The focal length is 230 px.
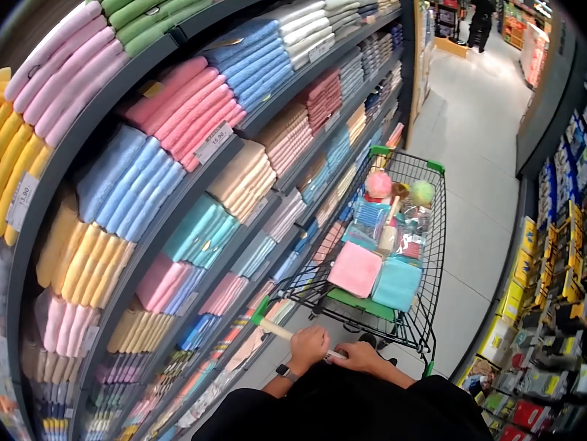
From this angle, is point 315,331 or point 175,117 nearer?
point 175,117

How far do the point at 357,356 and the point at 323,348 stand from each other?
0.299 ft

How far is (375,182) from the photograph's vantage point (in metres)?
1.008

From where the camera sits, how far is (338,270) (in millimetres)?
889

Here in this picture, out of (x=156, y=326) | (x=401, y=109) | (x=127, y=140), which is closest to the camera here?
(x=127, y=140)

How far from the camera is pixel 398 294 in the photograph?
0.808m

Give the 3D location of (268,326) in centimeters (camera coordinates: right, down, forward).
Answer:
(-7.0, 29.4, 57.8)

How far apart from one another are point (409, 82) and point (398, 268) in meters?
1.319

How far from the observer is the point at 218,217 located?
22.85 inches

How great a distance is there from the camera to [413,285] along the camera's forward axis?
78.4 centimetres

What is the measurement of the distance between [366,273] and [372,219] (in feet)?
0.847

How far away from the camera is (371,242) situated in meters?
0.954

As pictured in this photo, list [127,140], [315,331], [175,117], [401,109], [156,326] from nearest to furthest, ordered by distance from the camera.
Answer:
[127,140], [175,117], [315,331], [156,326], [401,109]

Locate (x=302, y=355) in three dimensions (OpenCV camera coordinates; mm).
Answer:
(24, 329, 485)

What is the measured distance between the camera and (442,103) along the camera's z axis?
1.850m

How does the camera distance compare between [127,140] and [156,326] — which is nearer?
[127,140]

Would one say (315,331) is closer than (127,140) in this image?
No

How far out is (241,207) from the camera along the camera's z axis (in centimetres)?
65.1

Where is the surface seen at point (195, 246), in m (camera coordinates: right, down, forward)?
(-0.260, 0.067, 0.560)

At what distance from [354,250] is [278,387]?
1.977 ft

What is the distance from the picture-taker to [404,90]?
1291 mm

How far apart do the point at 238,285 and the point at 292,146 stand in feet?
1.866

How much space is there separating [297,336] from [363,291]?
1.369 feet
